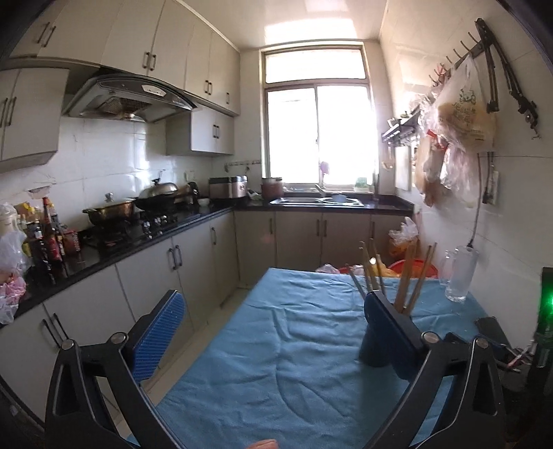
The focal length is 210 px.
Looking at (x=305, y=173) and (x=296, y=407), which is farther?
(x=305, y=173)

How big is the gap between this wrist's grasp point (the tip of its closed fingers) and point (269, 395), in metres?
0.27

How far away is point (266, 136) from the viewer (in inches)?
84.08

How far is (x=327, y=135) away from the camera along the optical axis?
1.98 metres

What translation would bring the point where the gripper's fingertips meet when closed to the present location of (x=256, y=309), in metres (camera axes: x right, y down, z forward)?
(-0.046, 0.165, 0.374)

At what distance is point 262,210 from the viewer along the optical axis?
1.69 meters

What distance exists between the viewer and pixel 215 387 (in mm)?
274

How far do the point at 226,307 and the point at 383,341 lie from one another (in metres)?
1.73

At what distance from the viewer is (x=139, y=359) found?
0.200ft

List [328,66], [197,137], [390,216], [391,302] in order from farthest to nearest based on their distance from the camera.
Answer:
[328,66]
[197,137]
[390,216]
[391,302]

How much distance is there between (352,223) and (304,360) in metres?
1.31

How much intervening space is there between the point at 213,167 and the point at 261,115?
79.4 centimetres

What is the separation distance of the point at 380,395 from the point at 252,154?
2221 millimetres

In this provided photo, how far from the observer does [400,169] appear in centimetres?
153.4

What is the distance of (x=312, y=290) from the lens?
58.7 cm

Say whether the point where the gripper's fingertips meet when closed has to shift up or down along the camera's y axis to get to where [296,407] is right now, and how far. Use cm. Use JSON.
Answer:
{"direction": "down", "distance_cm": 23.8}

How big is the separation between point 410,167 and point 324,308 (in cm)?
138.9

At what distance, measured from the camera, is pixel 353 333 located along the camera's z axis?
0.40 meters

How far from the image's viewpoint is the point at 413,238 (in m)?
1.18

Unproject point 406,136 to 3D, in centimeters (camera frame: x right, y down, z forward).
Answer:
(102.2, -72.5, 130.7)

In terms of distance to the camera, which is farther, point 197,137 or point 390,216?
point 197,137

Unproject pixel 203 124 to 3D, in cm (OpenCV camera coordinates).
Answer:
(-61.4, -90.9, 159.5)

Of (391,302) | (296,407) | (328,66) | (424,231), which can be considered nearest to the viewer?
(296,407)

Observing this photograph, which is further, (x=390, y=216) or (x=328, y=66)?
(x=328, y=66)

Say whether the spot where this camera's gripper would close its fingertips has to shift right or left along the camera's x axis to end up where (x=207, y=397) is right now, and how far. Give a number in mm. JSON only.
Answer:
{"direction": "left", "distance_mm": 108}

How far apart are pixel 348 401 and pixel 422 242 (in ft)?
4.07

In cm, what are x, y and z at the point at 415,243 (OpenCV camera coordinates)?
(93.0, 8.7, 118.6)
